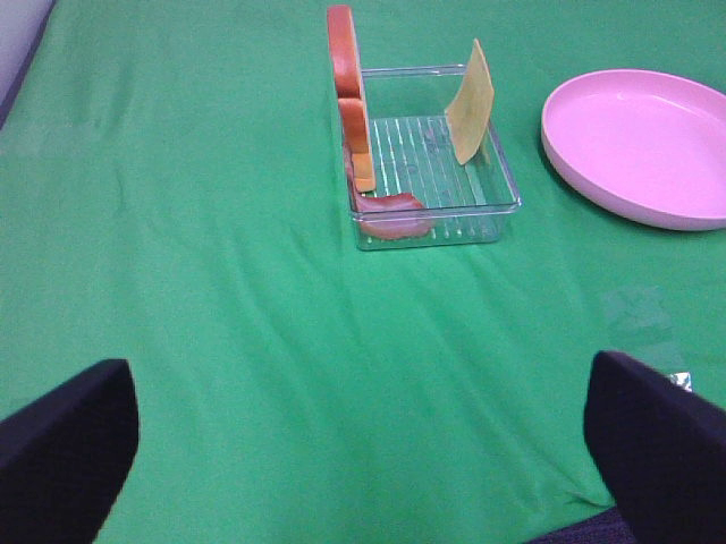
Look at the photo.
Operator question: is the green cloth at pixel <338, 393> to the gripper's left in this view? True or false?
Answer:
True.
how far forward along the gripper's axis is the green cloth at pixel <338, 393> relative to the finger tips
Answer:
Depth-wise, along the approach, the green cloth at pixel <338, 393> lies in front of the fingers by 0.218 m.
